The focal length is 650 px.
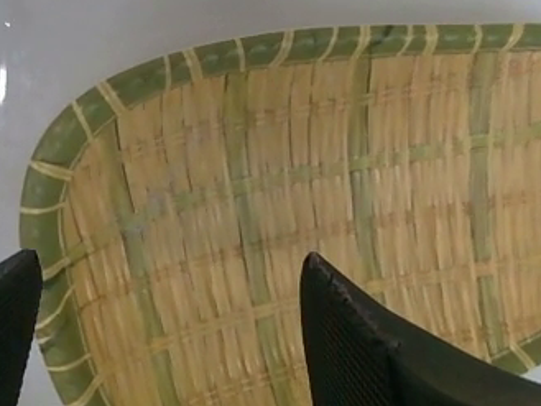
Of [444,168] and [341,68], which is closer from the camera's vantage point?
[341,68]

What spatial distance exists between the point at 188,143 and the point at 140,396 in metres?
0.102

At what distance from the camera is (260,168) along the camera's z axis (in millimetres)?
234

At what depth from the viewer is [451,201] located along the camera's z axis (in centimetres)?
25.2

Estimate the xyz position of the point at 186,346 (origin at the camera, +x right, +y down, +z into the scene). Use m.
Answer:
(-0.033, 0.056, 0.254)

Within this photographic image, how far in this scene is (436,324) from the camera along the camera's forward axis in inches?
10.40

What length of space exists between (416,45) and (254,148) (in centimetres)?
6.4

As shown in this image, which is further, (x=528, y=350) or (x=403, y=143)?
(x=528, y=350)

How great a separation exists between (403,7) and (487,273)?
10.7 cm

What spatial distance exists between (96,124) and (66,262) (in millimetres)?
49

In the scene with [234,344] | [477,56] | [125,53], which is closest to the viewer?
[125,53]

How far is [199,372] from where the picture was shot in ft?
0.846

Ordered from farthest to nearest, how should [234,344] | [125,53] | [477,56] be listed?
[234,344], [477,56], [125,53]

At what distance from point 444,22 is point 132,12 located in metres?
0.117

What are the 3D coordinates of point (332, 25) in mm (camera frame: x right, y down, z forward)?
(22, -64, 236)

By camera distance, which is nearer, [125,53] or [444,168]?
[125,53]

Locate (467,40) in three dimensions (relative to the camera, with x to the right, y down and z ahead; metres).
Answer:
(0.067, -0.056, 0.230)

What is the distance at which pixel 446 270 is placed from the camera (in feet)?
0.855

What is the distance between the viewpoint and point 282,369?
26.5 cm

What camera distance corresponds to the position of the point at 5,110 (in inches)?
8.33

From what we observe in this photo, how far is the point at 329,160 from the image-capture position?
239 mm

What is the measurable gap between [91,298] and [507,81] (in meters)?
0.173

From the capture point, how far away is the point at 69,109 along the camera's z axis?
0.196m
